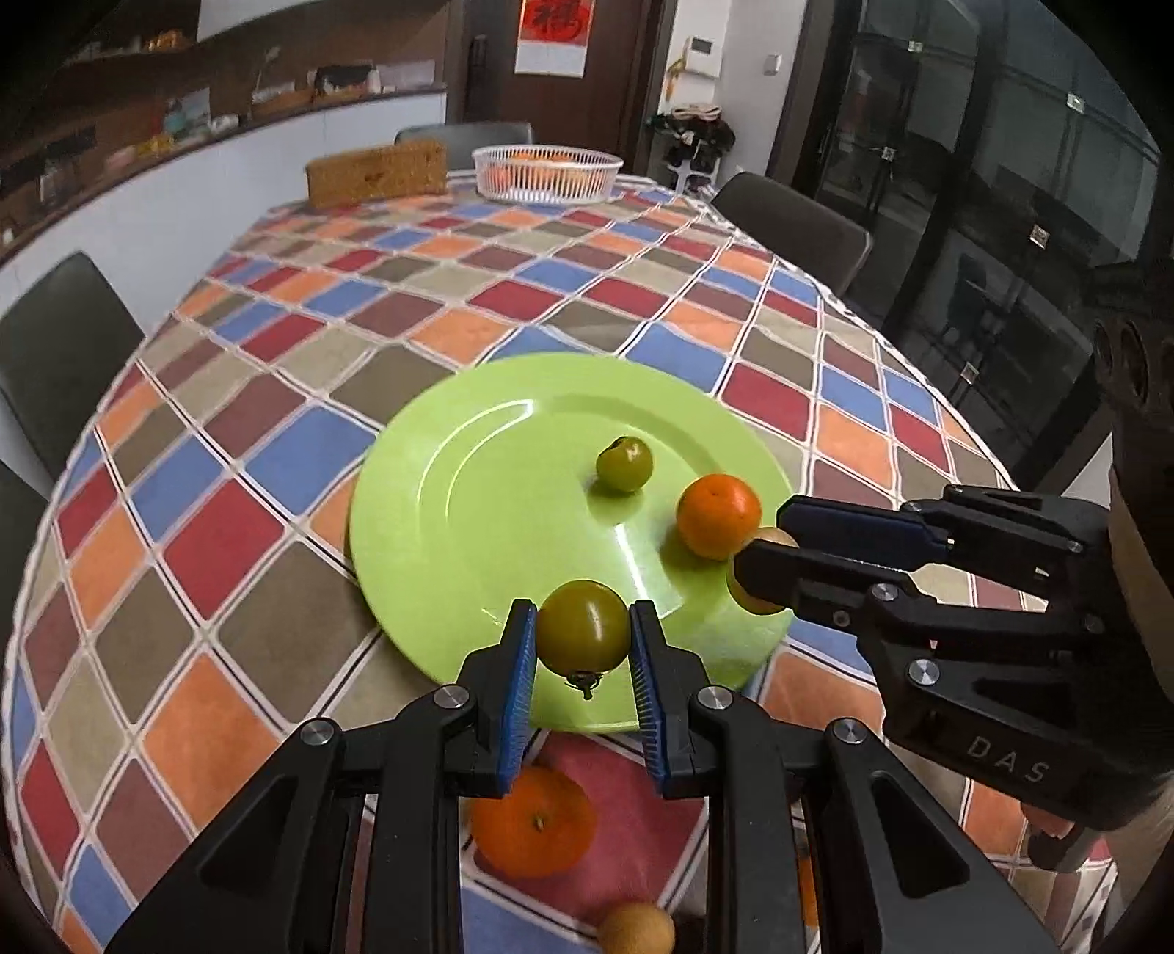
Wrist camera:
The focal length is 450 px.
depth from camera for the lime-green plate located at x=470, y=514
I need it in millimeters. about 209 mm
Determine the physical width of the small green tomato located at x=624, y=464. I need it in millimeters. about 26 mm
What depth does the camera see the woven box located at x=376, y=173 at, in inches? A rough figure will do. about 22 in
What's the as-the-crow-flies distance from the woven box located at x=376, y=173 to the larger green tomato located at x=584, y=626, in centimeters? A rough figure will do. about 82 cm
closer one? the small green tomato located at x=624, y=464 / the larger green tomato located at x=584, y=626 the larger green tomato
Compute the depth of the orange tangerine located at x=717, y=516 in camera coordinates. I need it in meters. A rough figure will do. about 0.19 m
